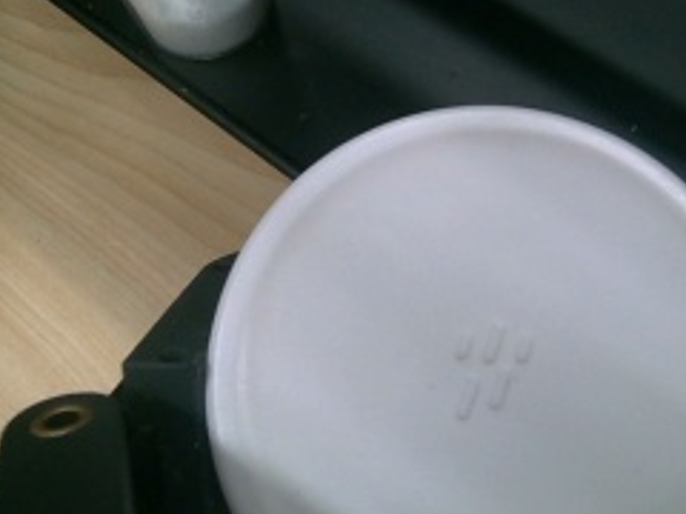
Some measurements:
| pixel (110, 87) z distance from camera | 288 millimetres |
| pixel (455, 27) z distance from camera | 268 millimetres |
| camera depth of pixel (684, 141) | 243 millimetres |
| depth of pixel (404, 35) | 268 millimetres |
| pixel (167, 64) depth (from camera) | 272 millimetres |
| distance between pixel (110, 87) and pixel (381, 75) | 123 millimetres |
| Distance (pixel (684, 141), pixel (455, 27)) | 109 millimetres |
